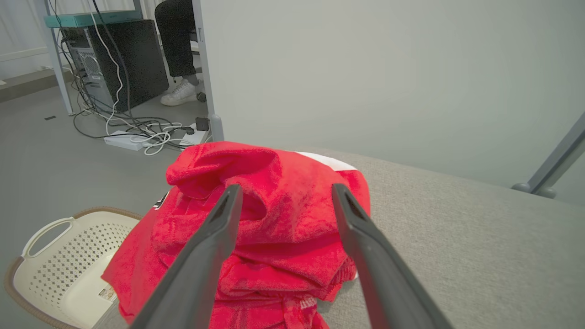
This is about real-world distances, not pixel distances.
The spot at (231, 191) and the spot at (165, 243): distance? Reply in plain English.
As the crow flies, the spot at (231, 191) to the spot at (165, 243) is 99mm.
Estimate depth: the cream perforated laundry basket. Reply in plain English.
Along the camera's viewing axis, the cream perforated laundry basket is 502mm out.
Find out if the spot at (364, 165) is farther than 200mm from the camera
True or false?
true
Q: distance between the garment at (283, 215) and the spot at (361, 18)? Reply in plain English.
The distance separating the garment at (283, 215) and the spot at (361, 18) is roughly 554mm.
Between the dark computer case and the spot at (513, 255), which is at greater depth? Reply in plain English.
Between the dark computer case and the spot at (513, 255), the one lying at greater depth is the dark computer case.
